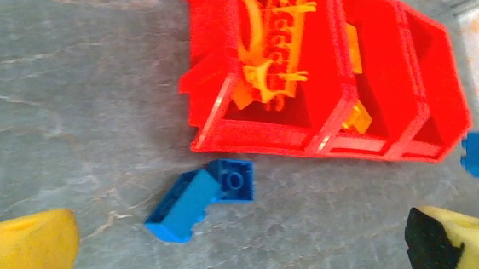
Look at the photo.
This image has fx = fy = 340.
How long does the blue brick seen at (181, 208) measure from end to end? Report lengths in inches. Reply in plain English. Answer: The estimated length of the blue brick seen at (181, 208) is 2.1 inches.
